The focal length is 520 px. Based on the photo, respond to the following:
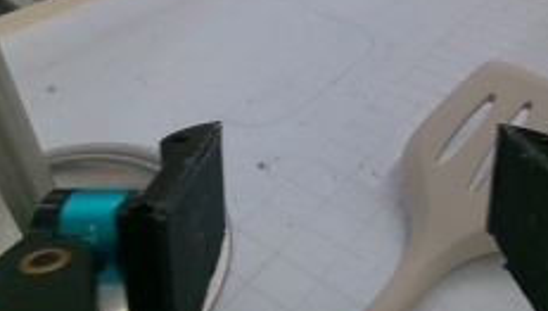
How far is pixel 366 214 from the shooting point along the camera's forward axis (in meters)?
0.24

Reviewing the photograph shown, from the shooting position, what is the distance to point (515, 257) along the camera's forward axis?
9.1 cm

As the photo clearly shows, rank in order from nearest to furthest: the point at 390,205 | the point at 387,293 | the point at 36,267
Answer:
the point at 36,267 → the point at 387,293 → the point at 390,205

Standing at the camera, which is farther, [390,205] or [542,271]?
[390,205]

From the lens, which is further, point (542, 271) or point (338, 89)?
point (338, 89)

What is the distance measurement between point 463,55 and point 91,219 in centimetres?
32.7

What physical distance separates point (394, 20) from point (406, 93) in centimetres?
10.3

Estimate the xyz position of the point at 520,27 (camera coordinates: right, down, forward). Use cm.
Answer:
(19.1, -9.9, 38.3)

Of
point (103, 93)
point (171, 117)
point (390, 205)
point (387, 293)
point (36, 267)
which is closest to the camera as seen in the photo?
point (36, 267)

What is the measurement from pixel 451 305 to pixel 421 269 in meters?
0.02

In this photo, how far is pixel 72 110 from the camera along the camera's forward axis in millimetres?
315

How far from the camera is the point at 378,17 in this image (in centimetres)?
39.9

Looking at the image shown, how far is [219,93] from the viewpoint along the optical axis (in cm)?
32.4

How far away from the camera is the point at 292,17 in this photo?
0.40 m

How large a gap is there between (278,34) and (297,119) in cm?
10.7

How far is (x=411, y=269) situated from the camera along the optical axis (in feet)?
0.71

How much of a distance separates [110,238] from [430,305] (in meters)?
0.16

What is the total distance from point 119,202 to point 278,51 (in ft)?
0.97

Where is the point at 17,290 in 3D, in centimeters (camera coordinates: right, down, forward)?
(-3.0, 1.6, 6.2)

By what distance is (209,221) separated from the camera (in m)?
0.09

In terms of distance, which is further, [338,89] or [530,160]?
[338,89]

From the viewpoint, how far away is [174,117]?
1.006ft

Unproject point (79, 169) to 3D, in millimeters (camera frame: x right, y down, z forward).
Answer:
(-99, 7, 271)
